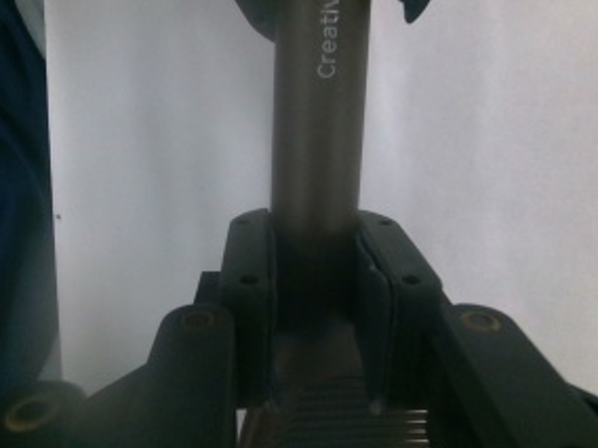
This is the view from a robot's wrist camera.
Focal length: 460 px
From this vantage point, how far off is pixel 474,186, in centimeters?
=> 14.0 centimetres
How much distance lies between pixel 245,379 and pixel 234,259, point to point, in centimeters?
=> 1.9 centimetres
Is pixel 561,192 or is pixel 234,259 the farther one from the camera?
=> Pixel 561,192
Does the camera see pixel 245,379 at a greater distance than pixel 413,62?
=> No
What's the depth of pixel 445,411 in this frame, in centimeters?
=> 6.4 centimetres
